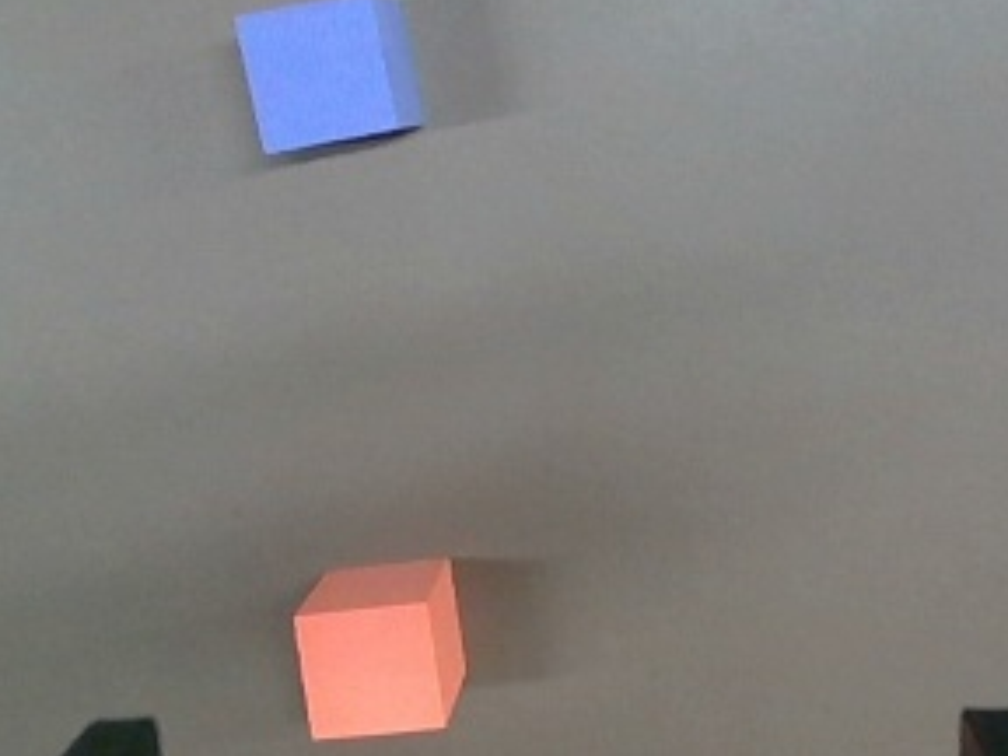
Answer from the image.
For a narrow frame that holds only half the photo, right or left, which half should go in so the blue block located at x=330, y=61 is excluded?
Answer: right
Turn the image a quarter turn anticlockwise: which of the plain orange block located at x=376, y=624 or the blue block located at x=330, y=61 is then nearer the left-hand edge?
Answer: the blue block
